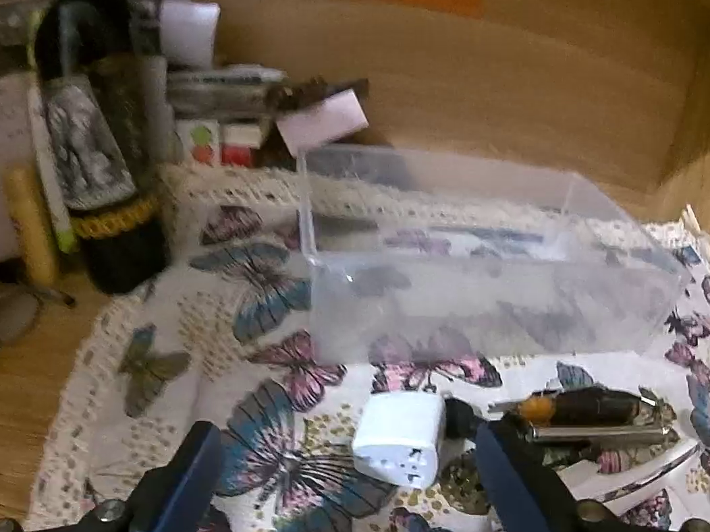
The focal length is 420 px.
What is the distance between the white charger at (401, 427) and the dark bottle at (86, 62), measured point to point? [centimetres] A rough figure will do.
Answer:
Approx. 25 centimetres.
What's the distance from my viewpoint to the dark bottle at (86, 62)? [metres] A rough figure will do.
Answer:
Approx. 0.16 metres.
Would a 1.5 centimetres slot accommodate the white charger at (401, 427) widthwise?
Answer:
No.
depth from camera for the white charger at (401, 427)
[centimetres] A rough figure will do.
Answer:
Approx. 16 centimetres.
